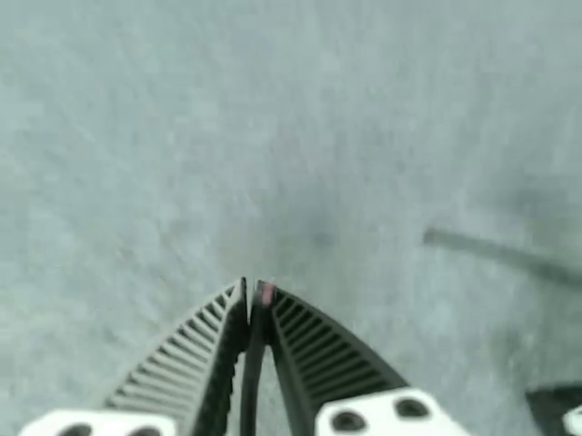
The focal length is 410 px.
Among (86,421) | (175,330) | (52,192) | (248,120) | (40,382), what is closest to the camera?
(86,421)

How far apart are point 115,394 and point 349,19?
0.298m

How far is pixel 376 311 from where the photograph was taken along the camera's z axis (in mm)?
238

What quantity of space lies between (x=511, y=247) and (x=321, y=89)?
0.528ft

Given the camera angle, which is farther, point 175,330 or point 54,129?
point 54,129

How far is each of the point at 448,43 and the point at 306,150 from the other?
14.0 centimetres

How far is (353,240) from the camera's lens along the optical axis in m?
0.250

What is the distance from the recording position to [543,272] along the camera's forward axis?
10.36 inches

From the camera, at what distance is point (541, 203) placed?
0.912 ft

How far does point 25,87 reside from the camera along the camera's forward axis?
0.257 metres

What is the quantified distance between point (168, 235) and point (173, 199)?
2.2 centimetres

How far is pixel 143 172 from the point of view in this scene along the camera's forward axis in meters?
0.248

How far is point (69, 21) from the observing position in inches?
10.86

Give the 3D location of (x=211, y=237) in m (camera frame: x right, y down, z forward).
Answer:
(-0.041, 0.014, 0.241)

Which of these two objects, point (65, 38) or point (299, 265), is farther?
point (65, 38)

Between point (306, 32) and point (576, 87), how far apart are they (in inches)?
8.32

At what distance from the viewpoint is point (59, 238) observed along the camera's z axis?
232 millimetres

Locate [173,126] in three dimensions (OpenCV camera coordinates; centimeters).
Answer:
(-6.8, -5.5, 26.0)

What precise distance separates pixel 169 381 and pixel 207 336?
1.6cm

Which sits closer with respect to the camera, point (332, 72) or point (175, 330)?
point (175, 330)

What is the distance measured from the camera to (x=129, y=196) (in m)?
0.244

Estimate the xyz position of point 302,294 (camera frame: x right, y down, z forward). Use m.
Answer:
(0.012, 0.047, 0.237)

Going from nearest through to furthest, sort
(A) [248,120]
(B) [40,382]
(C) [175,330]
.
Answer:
(C) [175,330]
(B) [40,382]
(A) [248,120]
